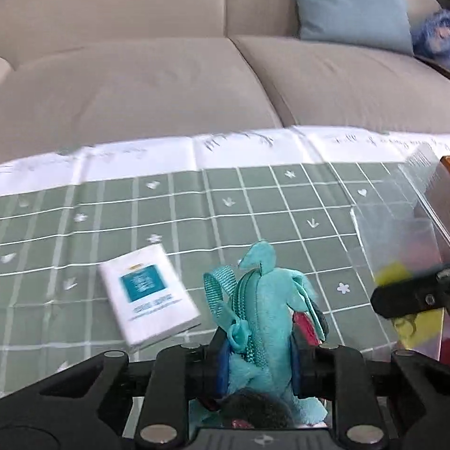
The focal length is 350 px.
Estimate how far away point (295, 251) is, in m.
0.383
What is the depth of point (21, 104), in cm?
59.4
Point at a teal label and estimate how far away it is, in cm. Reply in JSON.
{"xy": [142, 282], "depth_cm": 31.3}
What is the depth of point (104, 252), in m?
0.356
